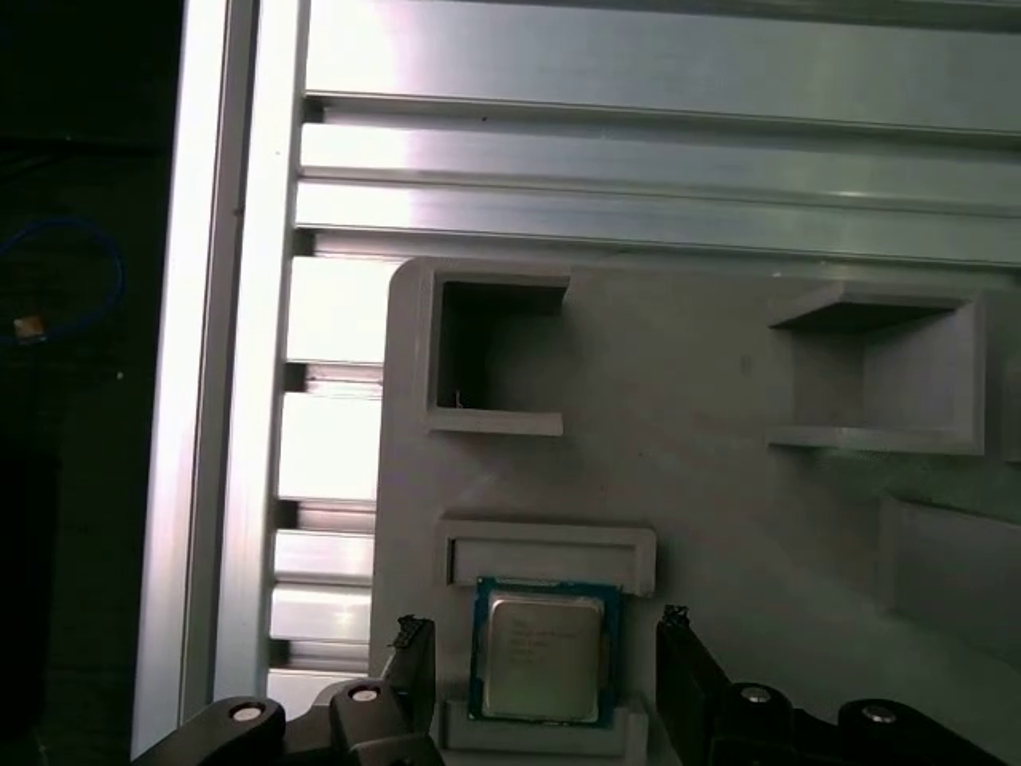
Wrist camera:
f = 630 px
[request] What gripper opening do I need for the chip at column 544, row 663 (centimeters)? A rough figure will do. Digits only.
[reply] 4
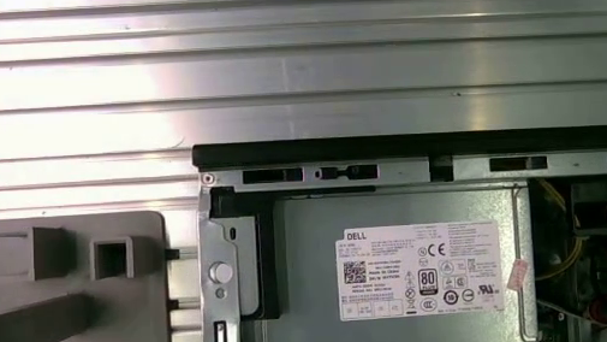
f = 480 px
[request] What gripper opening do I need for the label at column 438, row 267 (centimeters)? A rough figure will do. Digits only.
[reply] 4
